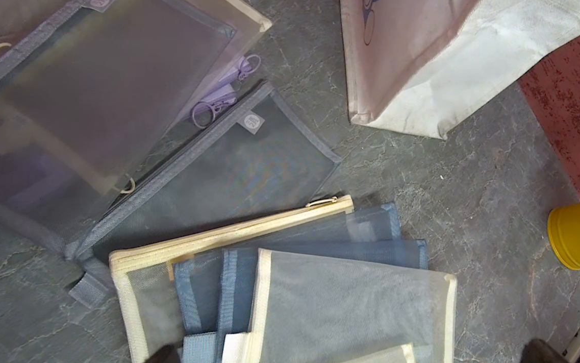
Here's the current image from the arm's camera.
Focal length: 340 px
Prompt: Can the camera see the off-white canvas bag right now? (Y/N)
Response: Y

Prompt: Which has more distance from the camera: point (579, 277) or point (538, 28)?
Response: point (579, 277)

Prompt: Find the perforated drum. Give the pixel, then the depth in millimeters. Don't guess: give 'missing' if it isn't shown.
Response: missing

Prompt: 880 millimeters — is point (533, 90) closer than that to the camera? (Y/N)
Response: Y

